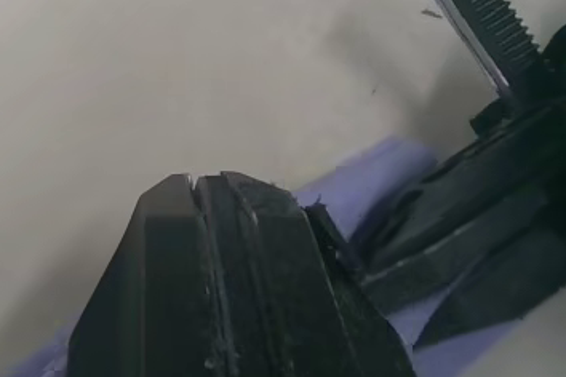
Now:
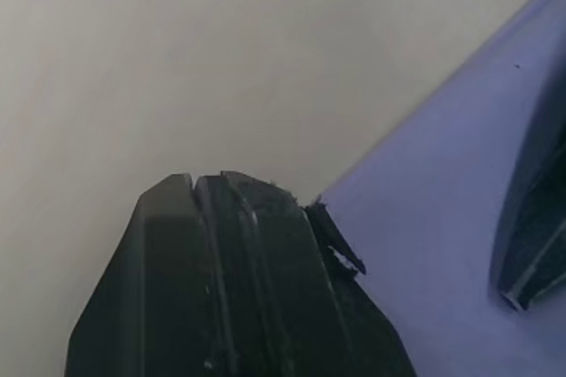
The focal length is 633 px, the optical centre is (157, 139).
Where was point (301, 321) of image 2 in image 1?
on the gripper
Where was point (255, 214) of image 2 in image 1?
on the gripper
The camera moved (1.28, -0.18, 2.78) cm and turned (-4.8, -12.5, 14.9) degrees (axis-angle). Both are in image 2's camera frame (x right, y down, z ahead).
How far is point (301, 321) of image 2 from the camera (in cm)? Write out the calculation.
Same point in image 1: it moves with the camera, so can't triangulate
Depth: about 6.0 cm
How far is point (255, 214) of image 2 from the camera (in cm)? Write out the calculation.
Same point in image 1: it moves with the camera, so can't triangulate
Depth: about 7.2 cm
